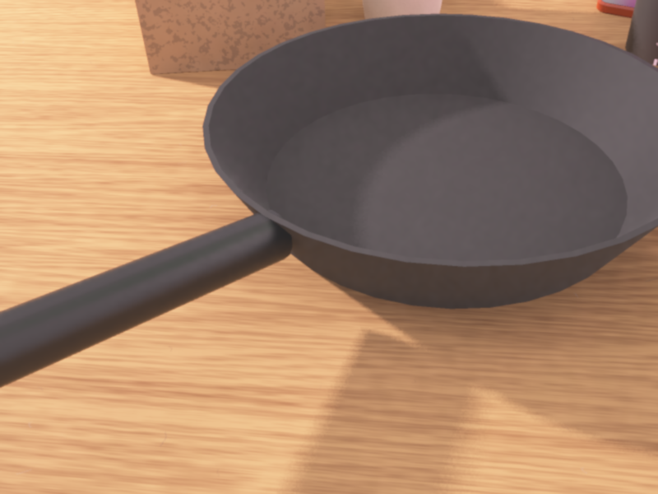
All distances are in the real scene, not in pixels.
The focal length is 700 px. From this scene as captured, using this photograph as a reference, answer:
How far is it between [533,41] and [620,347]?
215 millimetres

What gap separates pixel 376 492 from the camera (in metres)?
0.236

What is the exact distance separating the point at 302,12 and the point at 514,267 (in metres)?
0.280

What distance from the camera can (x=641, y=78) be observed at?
0.375 metres

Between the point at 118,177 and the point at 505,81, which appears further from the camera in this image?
the point at 505,81

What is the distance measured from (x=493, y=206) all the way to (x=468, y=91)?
0.387 ft

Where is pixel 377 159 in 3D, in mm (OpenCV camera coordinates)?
(26, -48, 388)

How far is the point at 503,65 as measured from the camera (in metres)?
0.431

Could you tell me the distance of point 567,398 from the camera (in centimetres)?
26.3

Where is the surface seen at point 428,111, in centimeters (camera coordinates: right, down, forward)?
(6.1, -8.2, 42.7)

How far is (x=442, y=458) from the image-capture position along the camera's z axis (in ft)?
0.806

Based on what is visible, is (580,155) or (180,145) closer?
(580,155)

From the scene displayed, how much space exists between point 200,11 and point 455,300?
0.282m

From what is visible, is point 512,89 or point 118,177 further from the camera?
point 512,89

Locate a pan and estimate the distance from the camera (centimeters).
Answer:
(398,175), 37.5 centimeters

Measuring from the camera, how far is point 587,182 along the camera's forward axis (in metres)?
0.364

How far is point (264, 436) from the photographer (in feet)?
0.837

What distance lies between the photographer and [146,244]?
0.344m
